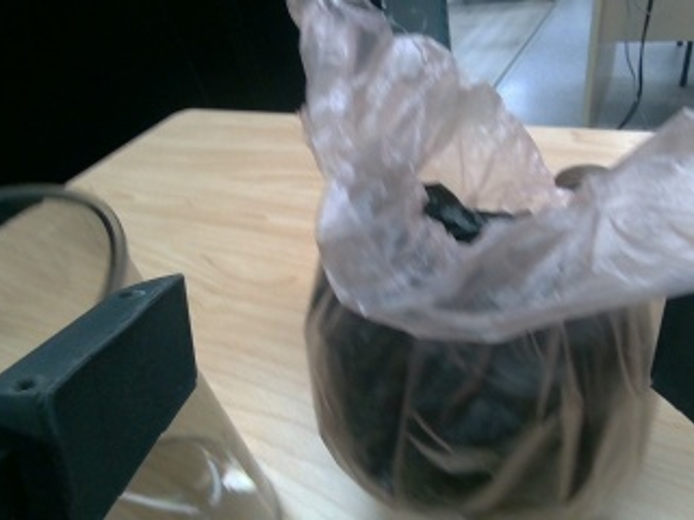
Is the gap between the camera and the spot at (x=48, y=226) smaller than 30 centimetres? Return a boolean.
true
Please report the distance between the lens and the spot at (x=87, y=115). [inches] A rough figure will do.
Looks like 46 inches.
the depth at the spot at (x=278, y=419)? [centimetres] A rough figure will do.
Somewhere near 26 centimetres.
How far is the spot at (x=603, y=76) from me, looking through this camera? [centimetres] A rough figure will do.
About 159 centimetres.
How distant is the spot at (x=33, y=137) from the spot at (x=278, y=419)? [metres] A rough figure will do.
Around 1.11 metres, point to point.
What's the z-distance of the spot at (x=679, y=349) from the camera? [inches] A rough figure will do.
It's about 3 inches away.
